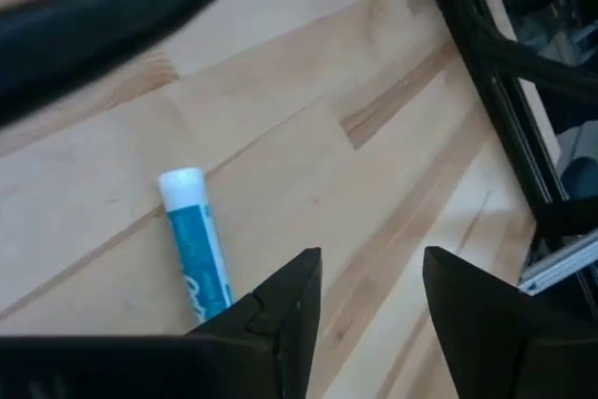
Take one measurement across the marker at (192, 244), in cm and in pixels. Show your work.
Real size ≈ 1.6 cm
Edges: (178, 248), (216, 239)
Apparent size = √((216 − 178)² + (248 − 239)²) = 39 px
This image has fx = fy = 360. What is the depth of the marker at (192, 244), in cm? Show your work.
Distance = focal length × real size / apparent size = 360 × 1.6 / 39 = 14.8 cm
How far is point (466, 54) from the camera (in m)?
0.380
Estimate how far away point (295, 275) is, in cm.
8.3
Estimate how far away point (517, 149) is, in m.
0.413
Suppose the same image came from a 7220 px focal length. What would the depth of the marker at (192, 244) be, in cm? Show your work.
Distance = focal length × real size / apparent size = 7220 × 1.6 / 39 = 296.2 cm
